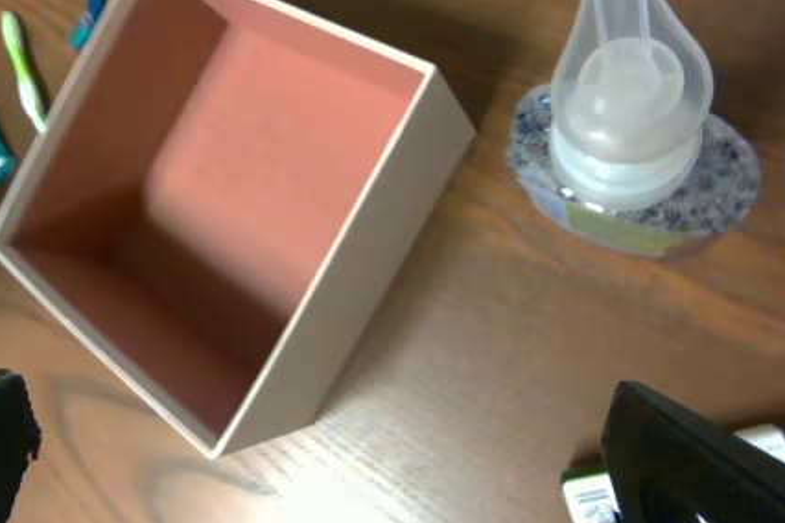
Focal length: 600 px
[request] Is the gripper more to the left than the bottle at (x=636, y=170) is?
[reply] yes
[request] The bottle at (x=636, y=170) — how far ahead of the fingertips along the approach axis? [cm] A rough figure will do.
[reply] 9
